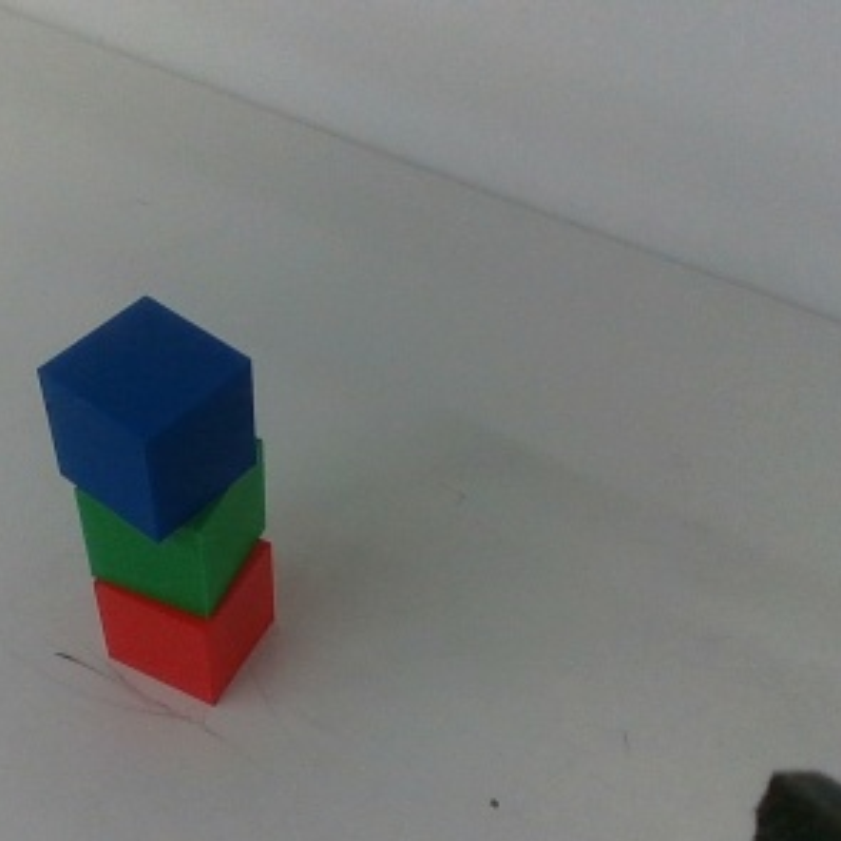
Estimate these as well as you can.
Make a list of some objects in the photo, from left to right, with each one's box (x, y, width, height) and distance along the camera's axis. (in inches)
blue cube: [37, 296, 220, 246]; 15.8 in
green cube: [77, 442, 188, 174]; 18.0 in
red cube: [94, 542, 180, 162]; 19.4 in

